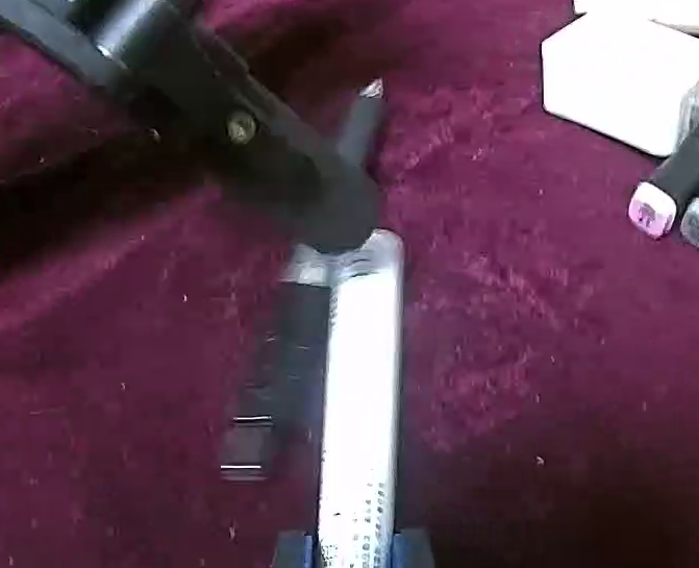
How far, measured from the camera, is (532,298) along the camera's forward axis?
0.159 meters

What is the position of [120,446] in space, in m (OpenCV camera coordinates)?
(-0.055, 0.038, 0.143)

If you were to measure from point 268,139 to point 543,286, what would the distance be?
84mm

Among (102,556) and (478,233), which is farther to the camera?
(478,233)

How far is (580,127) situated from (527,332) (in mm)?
85

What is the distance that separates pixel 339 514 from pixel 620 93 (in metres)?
0.148

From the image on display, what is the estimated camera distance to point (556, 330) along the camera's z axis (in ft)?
0.500

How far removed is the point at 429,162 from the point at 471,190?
0.017 metres

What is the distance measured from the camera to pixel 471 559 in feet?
0.398

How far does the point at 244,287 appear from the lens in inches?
6.68

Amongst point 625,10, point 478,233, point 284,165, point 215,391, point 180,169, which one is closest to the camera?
point 284,165

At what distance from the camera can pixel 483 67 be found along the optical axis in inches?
8.75

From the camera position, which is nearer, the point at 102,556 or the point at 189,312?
the point at 102,556

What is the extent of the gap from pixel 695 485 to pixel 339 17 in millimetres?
219

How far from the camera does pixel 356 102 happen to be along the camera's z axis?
0.674ft

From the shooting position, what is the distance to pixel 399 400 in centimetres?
14.5

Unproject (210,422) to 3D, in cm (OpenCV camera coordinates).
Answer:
(-3.3, 3.2, 14.6)

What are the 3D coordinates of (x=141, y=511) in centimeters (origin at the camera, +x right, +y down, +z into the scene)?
(-4.8, 5.0, 13.3)

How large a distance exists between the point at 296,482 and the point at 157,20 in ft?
0.322

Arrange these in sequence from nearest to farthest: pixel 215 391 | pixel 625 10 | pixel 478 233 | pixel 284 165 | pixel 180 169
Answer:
pixel 284 165 → pixel 215 391 → pixel 478 233 → pixel 180 169 → pixel 625 10

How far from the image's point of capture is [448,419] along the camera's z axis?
14.1 centimetres

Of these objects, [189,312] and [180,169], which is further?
[180,169]

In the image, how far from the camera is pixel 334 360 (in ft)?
0.461
